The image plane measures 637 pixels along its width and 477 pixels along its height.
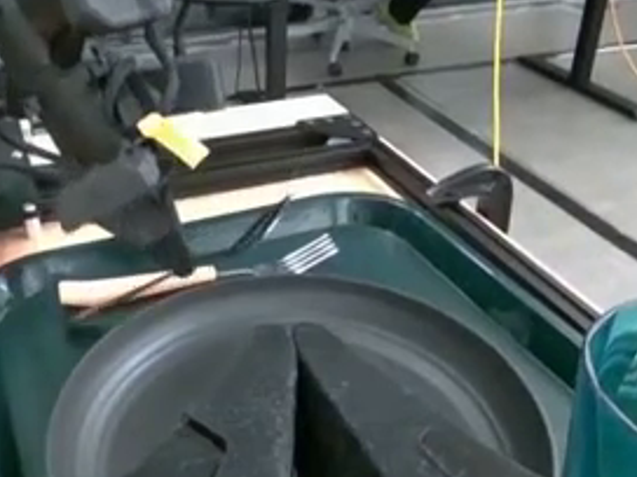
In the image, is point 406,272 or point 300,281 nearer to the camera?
point 300,281

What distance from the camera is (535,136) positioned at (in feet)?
9.206

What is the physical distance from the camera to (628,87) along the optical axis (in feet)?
10.667

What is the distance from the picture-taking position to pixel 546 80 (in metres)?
3.292

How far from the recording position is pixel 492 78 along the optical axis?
3.311 metres

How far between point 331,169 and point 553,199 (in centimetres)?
186.1

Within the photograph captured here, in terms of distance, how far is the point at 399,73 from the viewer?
131.23 inches

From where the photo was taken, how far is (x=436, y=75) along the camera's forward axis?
332.2 cm

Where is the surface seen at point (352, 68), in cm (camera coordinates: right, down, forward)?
(14.0, -75.7, 338.9)

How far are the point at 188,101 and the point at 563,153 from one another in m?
2.455

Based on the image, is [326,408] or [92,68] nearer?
[326,408]

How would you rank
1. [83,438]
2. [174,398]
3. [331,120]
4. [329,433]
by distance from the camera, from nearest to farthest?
[329,433] → [83,438] → [174,398] → [331,120]

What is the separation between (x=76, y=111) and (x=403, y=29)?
3.267 meters

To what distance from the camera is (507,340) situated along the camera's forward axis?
504 mm

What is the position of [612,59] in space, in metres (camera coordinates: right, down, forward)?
(1.295, -0.804, 3.529)

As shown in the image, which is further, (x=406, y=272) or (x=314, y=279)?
(x=406, y=272)

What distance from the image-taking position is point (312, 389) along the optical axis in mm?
85

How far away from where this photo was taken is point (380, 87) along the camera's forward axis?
10.493ft

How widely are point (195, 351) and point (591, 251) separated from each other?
6.265 feet

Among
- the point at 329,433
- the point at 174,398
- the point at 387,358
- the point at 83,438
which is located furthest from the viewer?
the point at 387,358

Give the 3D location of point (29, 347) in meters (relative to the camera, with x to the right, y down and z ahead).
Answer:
(-0.186, 0.070, 0.468)

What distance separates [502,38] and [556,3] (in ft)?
2.455

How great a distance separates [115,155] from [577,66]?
3123 mm
